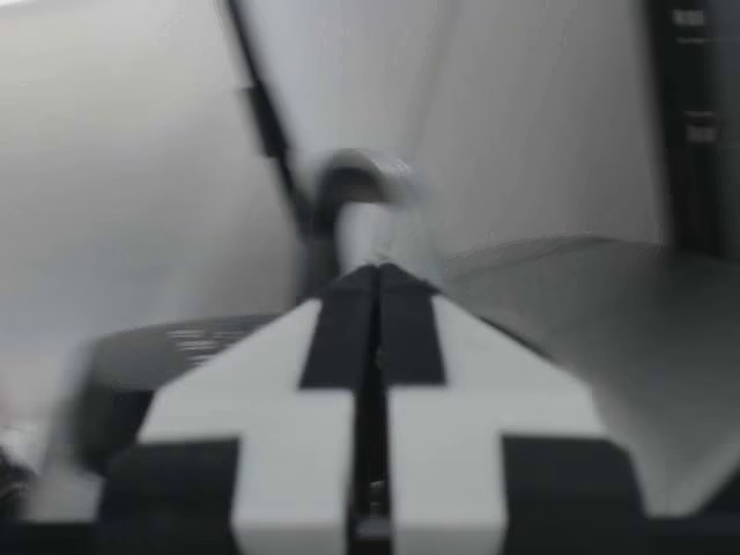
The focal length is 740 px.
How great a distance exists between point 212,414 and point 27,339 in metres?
0.971

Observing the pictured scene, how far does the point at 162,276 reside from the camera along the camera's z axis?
887 millimetres

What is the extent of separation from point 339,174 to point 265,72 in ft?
1.755

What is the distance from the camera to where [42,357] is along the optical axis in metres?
0.954

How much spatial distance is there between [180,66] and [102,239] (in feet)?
0.739

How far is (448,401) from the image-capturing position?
71mm

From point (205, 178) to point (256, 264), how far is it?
0.376 ft

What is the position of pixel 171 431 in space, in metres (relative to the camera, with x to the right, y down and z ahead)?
(-0.018, 0.013, 0.068)

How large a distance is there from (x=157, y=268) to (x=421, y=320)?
83.5 cm

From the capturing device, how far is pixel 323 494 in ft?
0.198

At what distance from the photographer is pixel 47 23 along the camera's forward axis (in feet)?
2.647

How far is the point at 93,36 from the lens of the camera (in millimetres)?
810

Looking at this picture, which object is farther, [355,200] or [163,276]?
[163,276]

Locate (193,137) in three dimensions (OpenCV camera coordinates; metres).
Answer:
(-0.194, -0.170, 0.826)

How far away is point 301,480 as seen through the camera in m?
0.062

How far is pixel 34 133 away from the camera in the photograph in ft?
2.742

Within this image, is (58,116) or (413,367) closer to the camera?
(413,367)

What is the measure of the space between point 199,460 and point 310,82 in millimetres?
692

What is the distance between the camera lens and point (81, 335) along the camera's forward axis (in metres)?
0.933

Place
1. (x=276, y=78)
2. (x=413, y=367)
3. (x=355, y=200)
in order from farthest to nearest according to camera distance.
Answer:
(x=276, y=78)
(x=355, y=200)
(x=413, y=367)

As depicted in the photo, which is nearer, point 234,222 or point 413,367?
point 413,367

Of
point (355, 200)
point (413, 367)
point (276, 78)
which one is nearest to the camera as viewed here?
point (413, 367)

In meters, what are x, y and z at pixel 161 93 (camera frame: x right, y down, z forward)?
(-0.229, -0.218, 0.820)
